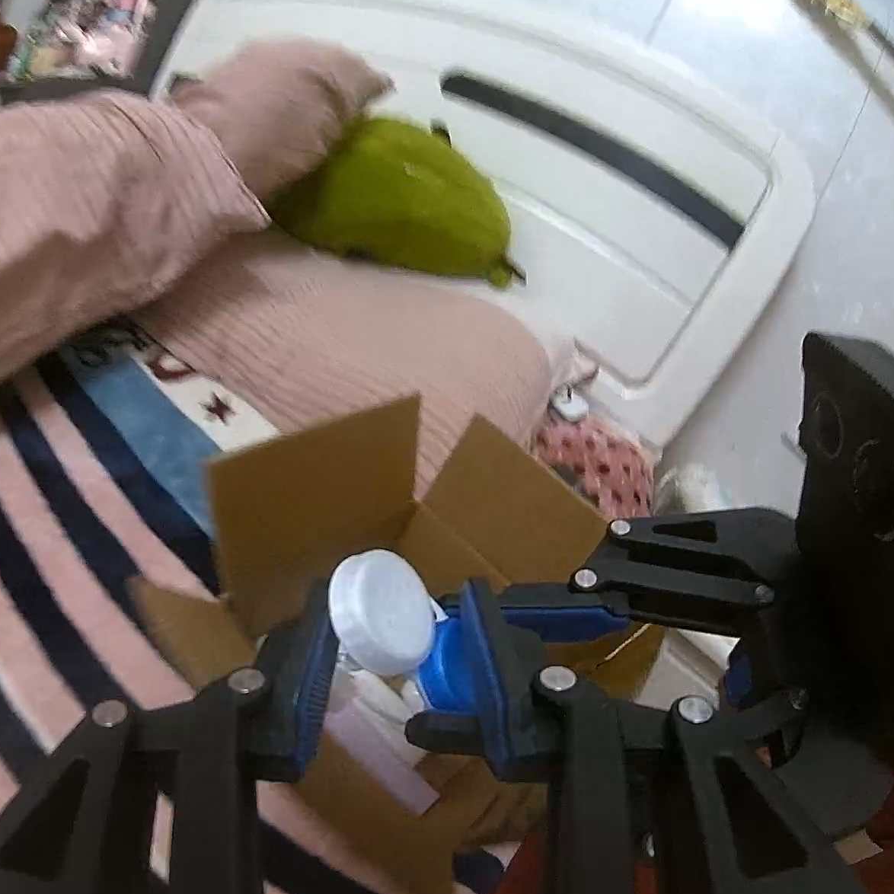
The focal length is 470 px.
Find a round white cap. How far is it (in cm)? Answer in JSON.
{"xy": [379, 602], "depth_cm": 10.2}
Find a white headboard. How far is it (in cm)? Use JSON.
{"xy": [662, 211], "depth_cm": 51.2}
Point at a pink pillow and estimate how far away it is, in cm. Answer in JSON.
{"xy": [278, 104], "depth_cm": 37.4}
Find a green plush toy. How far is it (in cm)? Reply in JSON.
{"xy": [396, 197], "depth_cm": 51.1}
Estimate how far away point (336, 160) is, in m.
0.500
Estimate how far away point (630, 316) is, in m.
0.598
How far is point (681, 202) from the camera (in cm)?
49.3
